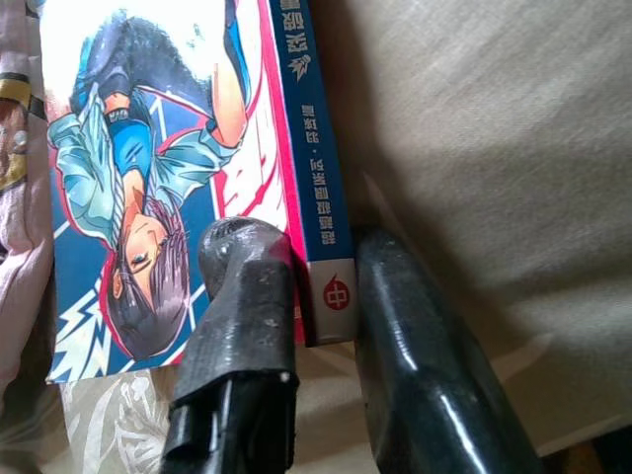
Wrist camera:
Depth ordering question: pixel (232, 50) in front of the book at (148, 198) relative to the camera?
yes
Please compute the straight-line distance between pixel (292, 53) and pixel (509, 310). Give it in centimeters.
The direct distance between pixel (292, 53) and pixel (509, 310) works out to 7.6 cm.
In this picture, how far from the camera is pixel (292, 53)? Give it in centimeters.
From the lens, pixel (292, 53) is about 9.4 cm away.
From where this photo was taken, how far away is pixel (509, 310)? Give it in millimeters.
In camera coordinates, pixel (509, 310) has a depth of 82 mm.
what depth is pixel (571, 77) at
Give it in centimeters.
From the lens, pixel (571, 77) is about 7.0 cm away.
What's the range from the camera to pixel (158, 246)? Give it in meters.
The camera is separated from pixel (158, 246) by 0.146 m.
